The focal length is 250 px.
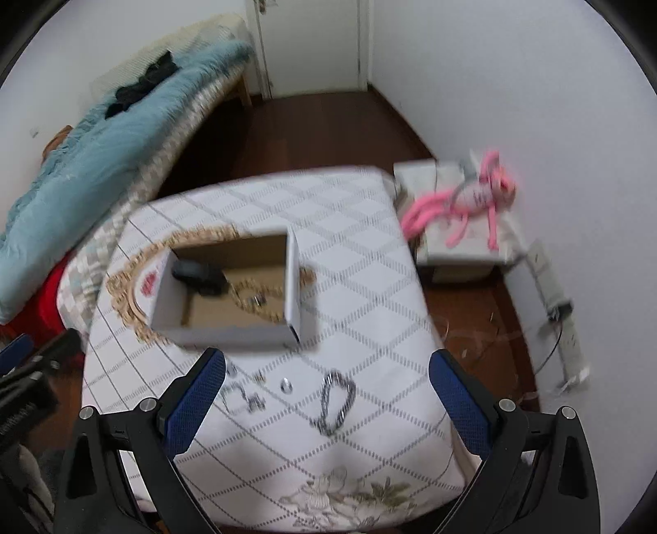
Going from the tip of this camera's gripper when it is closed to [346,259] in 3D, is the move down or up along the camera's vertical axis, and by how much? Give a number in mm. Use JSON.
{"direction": "up", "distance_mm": 64}

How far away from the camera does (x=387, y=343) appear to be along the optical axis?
0.294 m

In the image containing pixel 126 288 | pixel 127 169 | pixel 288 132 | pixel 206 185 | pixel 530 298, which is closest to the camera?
pixel 126 288

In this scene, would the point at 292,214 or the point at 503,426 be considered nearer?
the point at 503,426

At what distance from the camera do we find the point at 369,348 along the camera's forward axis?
0.293 metres

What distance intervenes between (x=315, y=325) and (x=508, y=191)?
2.188ft

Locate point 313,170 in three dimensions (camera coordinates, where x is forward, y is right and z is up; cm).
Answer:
(116.8, -6.5, 53.4)

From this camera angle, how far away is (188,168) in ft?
4.167

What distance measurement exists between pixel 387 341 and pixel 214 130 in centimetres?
192.6

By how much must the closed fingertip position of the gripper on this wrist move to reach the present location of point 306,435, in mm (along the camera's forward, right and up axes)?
(115, -24, -138)

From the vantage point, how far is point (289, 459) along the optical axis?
229 millimetres

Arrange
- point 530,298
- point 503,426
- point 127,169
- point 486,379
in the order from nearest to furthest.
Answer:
point 503,426 < point 127,169 < point 530,298 < point 486,379

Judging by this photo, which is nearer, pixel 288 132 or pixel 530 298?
pixel 530 298

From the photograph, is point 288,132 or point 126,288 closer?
point 126,288

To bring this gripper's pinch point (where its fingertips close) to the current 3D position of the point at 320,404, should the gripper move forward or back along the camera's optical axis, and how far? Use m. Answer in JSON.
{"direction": "forward", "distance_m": 0.133}

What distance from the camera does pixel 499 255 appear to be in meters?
0.639

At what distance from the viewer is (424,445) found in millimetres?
226

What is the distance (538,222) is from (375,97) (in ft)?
5.943

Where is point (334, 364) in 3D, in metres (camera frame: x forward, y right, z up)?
(0.286, 0.009, -0.100)

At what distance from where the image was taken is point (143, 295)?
34.3 centimetres

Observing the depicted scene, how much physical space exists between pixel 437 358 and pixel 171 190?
1522 millimetres

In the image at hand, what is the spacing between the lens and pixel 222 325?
0.314m

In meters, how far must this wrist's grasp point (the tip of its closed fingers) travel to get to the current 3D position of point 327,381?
0.167

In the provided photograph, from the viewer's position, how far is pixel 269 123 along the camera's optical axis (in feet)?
4.874

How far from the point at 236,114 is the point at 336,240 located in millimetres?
1940

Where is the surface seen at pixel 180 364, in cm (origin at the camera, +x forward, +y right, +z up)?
(28.7, -19.7, -11.5)

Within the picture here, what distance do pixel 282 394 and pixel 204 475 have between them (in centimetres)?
15.7
